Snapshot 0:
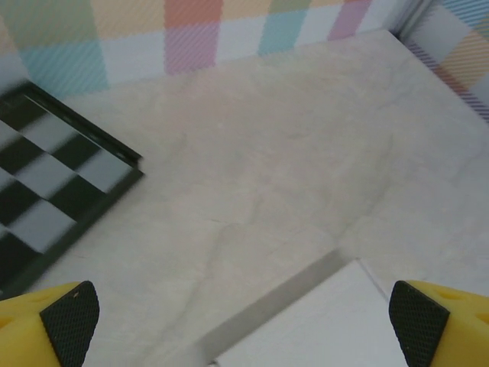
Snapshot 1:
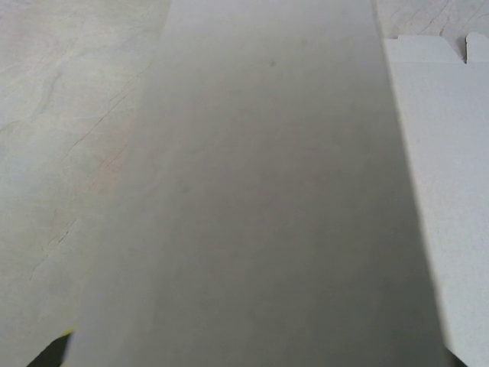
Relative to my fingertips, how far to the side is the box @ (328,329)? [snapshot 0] 98 mm right.
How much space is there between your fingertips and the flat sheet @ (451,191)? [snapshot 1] Approximately 147 mm.
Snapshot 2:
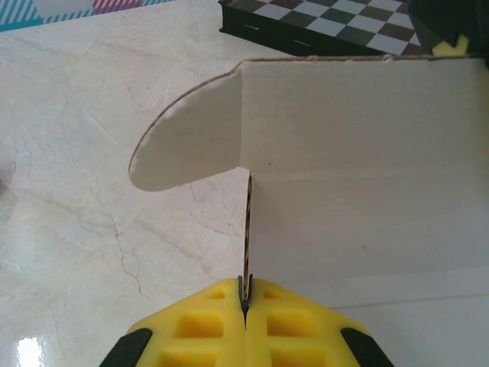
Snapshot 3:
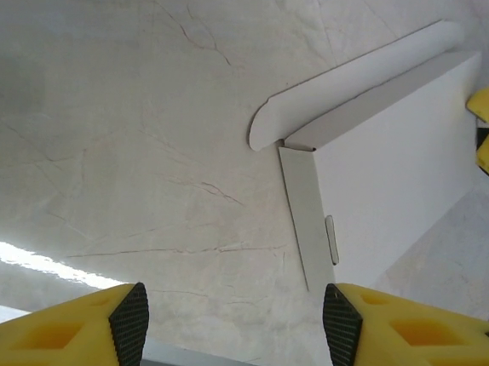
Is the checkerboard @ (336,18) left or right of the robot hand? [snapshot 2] Right.
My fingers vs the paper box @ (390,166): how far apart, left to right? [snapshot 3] 110 mm right.
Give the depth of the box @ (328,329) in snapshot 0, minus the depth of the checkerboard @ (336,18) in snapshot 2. -68 mm.
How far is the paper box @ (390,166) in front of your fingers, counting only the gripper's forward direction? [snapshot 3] Approximately 144 mm.
